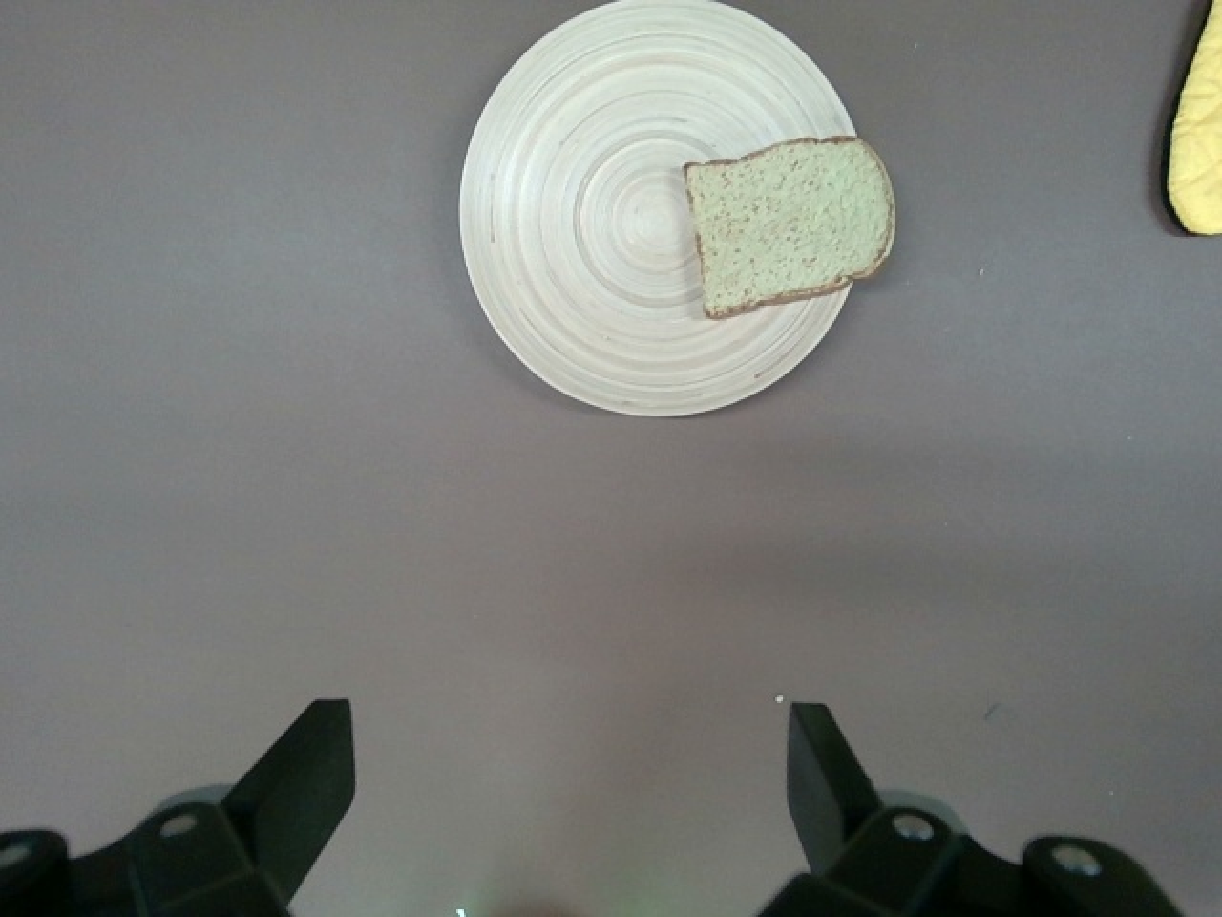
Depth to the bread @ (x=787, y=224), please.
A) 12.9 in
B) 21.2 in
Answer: B) 21.2 in
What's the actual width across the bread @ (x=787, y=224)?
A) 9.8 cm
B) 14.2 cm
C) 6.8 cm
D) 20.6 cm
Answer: B) 14.2 cm
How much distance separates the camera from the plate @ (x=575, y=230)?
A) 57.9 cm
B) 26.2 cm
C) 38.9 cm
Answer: A) 57.9 cm
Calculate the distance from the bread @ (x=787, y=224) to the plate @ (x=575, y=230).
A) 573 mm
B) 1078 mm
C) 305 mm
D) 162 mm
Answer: D) 162 mm
